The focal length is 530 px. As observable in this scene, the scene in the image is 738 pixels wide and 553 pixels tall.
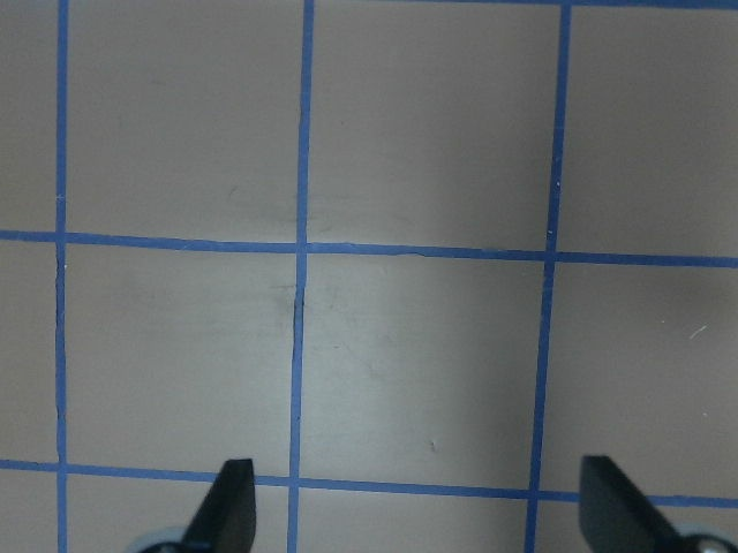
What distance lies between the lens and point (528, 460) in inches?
20.76

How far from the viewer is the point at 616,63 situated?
495mm

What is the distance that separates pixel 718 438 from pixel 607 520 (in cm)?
49.1

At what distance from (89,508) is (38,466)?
6.8 cm

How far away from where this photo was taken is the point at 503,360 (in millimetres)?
520

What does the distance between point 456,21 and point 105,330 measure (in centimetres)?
45.3

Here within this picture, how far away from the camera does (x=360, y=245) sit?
0.516 meters

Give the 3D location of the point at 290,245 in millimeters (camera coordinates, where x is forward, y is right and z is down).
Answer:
(519, -82, -29)

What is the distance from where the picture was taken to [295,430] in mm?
533

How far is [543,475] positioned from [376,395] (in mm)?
183

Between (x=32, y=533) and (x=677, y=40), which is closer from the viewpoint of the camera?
(x=677, y=40)

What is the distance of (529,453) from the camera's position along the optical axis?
0.527 meters

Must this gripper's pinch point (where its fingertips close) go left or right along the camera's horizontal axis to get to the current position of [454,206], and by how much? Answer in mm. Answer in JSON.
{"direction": "right", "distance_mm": 65}

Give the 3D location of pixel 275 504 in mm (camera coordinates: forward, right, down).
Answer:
(540, -100, 232)

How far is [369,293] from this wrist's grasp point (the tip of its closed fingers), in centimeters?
36.2

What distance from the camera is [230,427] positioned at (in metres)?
0.535

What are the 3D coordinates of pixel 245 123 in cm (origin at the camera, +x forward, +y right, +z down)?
(51.1, -12.4, -14.6)

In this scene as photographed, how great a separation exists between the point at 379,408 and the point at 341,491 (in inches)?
3.70

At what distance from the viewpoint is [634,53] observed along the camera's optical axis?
1.619 feet

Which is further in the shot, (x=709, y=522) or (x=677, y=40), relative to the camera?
(x=709, y=522)

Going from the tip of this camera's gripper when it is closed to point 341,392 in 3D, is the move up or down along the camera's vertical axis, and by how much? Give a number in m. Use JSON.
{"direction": "down", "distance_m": 0.057}

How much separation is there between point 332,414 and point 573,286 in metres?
0.266

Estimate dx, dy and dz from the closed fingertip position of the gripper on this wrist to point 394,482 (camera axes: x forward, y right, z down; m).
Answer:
(0.374, 0.009, 0.149)

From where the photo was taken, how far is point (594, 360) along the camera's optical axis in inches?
20.36
